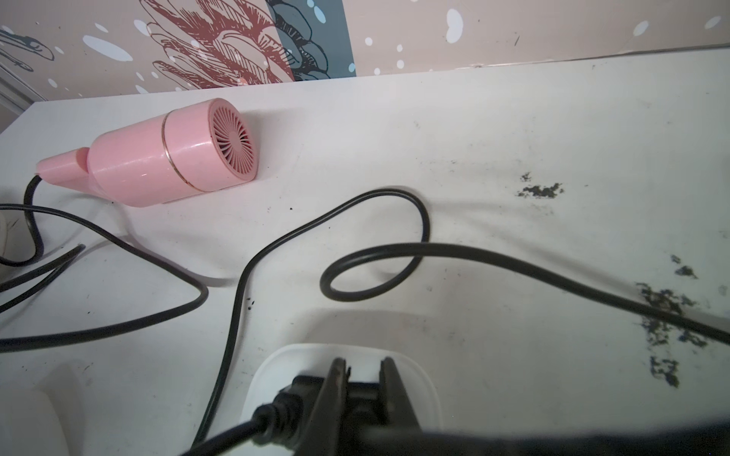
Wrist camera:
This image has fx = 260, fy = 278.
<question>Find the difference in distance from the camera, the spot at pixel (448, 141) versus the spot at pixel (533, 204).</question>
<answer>About 4.1 centimeters.</answer>
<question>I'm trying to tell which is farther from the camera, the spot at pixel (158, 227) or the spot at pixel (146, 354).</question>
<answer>The spot at pixel (158, 227).</answer>
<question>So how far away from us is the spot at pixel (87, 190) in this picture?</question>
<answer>About 23.2 centimeters.</answer>
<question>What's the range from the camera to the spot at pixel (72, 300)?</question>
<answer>About 22.3 centimeters.</answer>
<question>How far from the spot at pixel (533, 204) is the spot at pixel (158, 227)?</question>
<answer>About 32.1 centimeters.</answer>
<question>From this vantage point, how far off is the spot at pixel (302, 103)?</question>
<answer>About 28.8 centimeters.</answer>
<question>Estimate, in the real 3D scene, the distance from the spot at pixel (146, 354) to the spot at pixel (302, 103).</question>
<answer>About 25.5 centimeters.</answer>
